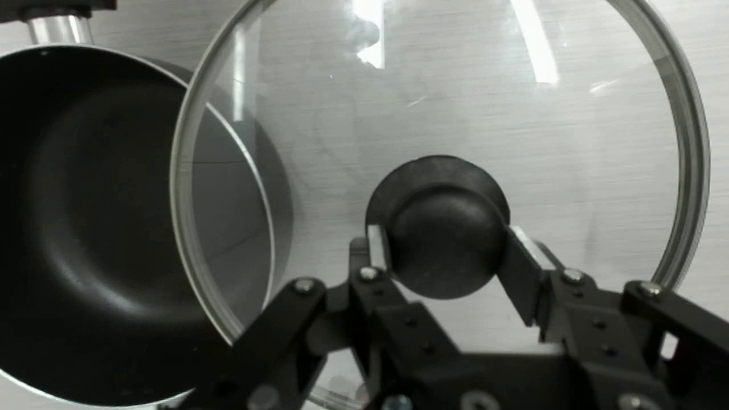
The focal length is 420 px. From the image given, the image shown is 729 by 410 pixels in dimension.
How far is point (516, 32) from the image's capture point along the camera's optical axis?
1.115 ft

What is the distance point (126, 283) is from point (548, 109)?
40.7cm

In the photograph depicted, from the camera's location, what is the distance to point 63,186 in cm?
36.9

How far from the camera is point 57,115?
341 millimetres

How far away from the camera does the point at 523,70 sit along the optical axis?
0.346 m

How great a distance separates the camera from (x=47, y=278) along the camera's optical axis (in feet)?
1.189

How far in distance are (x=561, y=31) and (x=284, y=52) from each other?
0.736 feet

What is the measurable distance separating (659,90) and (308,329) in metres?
0.373

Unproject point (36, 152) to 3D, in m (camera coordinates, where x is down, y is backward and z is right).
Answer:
(-0.045, -0.348, -0.275)

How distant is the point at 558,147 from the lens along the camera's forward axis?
14.08 inches

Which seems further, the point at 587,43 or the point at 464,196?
the point at 587,43

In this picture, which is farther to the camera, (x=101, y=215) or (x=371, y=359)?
(x=101, y=215)

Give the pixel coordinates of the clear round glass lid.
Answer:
(444, 122)

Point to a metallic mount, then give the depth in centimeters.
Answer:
(59, 29), 25.6 centimeters

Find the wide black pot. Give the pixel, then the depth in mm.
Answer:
(114, 216), 378 mm

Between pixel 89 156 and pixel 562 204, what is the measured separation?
41.6cm

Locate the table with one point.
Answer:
[704,34]

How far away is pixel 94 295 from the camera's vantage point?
380 mm

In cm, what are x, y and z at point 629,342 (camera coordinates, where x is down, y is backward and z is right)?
(3.0, -9.2, 5.8)

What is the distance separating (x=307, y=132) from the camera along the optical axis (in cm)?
35.8

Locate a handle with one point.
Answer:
(63,5)

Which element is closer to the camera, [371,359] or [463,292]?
[371,359]
